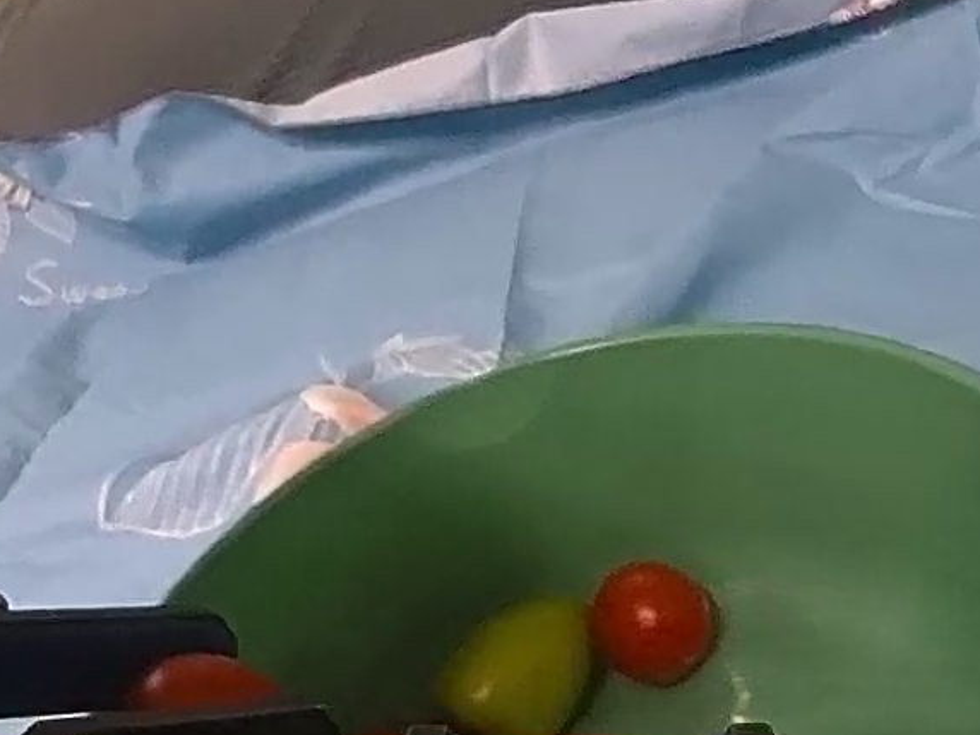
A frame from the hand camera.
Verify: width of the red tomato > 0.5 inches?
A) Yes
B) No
A)
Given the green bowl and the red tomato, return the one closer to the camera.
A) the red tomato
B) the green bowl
B)
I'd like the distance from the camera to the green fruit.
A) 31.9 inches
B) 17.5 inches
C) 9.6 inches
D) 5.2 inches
C)
